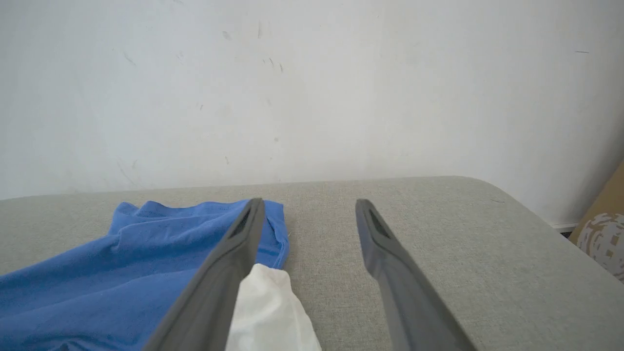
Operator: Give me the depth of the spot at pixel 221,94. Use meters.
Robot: 0.49 meters.
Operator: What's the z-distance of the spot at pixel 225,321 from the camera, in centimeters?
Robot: 7 centimeters.
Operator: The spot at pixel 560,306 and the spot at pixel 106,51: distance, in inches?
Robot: 30 inches.
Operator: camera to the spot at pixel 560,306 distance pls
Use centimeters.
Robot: 22 centimeters.
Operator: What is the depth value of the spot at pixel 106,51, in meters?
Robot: 0.45 meters.
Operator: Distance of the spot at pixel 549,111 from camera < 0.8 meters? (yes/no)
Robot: Yes.
